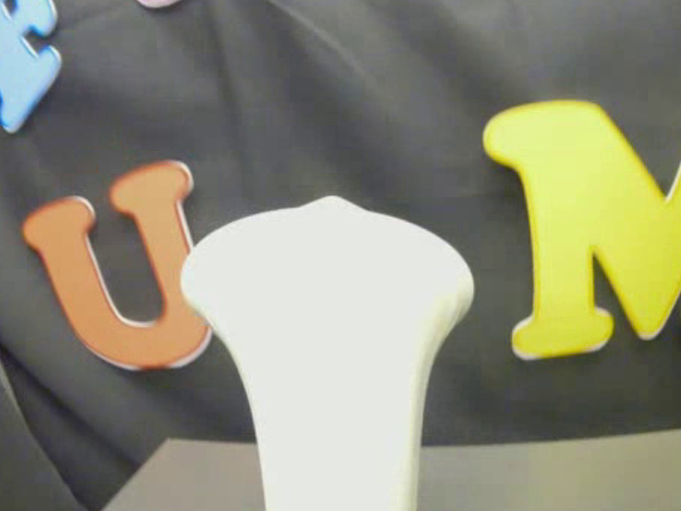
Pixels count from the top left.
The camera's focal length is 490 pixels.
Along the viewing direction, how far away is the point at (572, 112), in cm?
42.5
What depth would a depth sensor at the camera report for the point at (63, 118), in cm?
55.8
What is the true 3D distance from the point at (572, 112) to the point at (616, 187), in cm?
9.4
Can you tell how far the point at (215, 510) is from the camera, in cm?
34.3
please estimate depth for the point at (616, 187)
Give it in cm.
42.9
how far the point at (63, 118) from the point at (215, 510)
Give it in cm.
57.2
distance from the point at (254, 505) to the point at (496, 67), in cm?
51.3
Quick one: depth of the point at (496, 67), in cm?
44.1
